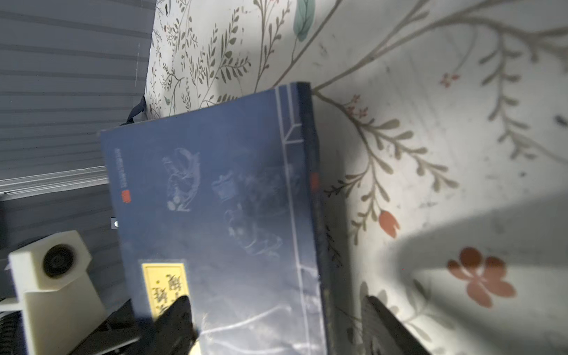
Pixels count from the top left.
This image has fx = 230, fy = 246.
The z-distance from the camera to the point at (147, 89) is 41.3 cm.
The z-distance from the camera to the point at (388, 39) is 8.5 cm.
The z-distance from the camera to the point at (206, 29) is 19.5 cm.
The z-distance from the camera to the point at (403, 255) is 9.5 cm.
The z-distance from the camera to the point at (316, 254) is 9.3 cm.
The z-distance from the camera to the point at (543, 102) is 6.0 cm.
